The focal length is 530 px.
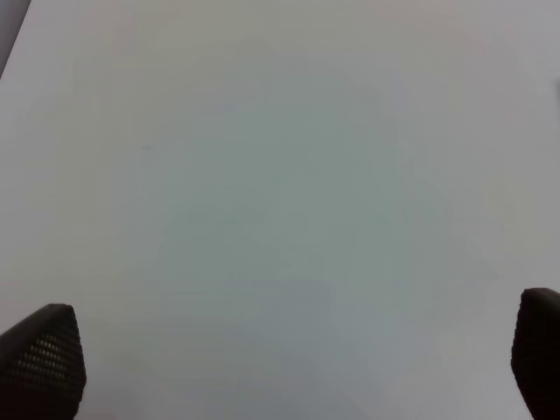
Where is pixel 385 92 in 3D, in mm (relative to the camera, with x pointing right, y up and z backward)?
(96, 111, -498)

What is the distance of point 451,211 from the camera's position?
428 mm

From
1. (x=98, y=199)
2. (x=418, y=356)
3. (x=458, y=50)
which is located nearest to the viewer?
(x=418, y=356)

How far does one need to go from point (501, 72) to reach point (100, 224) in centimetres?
39.0

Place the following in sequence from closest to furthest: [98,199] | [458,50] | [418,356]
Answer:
[418,356] → [98,199] → [458,50]

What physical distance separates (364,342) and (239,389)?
9.1 cm

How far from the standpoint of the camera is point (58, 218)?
423mm

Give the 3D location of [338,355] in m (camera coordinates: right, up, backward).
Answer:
(0.038, -0.098, -0.364)

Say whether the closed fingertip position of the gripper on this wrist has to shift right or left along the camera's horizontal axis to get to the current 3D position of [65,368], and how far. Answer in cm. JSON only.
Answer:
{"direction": "left", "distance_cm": 4.9}

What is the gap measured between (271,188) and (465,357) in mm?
193

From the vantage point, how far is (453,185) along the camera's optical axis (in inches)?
17.40

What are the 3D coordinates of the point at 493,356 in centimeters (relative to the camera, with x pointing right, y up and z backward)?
(14.3, -9.8, -36.4)

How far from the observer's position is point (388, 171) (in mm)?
449

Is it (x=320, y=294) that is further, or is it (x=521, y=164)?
(x=521, y=164)

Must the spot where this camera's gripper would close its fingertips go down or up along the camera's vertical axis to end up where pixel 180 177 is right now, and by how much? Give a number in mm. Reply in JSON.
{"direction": "up", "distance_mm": 56}

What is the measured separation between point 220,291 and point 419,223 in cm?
16.4

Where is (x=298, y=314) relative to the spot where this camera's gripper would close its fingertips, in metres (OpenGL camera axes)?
(0.008, -0.046, -0.261)

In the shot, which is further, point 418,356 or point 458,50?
point 458,50

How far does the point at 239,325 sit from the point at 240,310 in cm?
1.2

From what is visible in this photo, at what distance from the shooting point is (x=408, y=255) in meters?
0.407

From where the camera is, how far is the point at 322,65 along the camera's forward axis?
0.518m

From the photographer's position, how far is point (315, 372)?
1.176ft

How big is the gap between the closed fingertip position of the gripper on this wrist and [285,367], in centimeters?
25.2

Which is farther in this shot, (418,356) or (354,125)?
(354,125)

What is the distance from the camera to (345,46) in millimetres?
532

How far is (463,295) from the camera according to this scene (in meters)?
0.389

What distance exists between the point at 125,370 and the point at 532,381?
301 millimetres
